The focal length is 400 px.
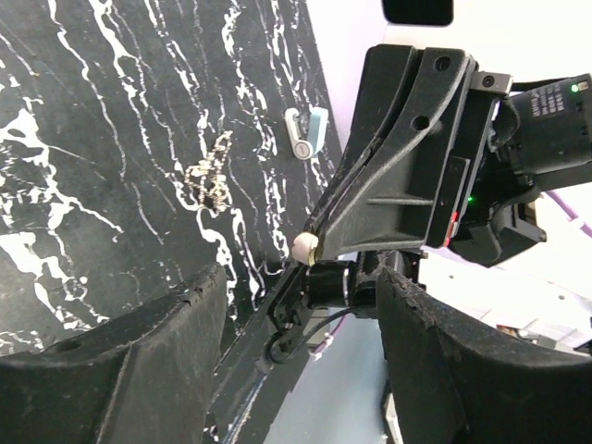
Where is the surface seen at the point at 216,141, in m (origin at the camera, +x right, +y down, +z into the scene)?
(-0.076, -0.077, 0.388)

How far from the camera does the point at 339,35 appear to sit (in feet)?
2.06

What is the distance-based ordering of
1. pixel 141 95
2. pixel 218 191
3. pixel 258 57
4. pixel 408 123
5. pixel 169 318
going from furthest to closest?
pixel 258 57
pixel 218 191
pixel 141 95
pixel 408 123
pixel 169 318

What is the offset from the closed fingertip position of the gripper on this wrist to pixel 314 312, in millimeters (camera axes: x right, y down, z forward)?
(23, 103, 393)

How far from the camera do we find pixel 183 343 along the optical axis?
0.09 meters

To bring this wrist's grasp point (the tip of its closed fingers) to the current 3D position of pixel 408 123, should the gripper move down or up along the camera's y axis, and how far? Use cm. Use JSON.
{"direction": "up", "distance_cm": 6.6}

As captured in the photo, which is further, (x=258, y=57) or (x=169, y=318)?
(x=258, y=57)

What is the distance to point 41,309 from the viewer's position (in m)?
0.23

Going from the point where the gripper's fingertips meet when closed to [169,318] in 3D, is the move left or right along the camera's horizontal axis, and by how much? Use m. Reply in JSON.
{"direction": "left", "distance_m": 0.030}

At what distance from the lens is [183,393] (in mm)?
95

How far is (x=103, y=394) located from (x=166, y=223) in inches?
11.00

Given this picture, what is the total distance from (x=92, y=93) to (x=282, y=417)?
0.39 metres

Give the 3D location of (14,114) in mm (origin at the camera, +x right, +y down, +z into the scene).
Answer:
(-159, -61, 228)

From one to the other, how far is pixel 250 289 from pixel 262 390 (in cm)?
11.2

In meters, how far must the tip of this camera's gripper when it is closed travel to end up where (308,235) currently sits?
0.02

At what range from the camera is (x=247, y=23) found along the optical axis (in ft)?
1.49

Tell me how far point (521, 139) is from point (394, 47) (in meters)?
0.11

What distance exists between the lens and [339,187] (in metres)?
0.18

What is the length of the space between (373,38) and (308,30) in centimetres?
10.1

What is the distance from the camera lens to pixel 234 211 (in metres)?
0.41

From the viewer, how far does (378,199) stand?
186mm

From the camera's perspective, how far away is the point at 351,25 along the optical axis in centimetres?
61.5

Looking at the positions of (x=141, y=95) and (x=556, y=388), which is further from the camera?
(x=141, y=95)

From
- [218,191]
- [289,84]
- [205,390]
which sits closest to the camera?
[205,390]

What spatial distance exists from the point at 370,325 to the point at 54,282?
2.103ft

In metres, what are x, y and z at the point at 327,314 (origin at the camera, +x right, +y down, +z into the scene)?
(0.046, 0.131, 0.569)

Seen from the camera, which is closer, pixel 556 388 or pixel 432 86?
pixel 556 388
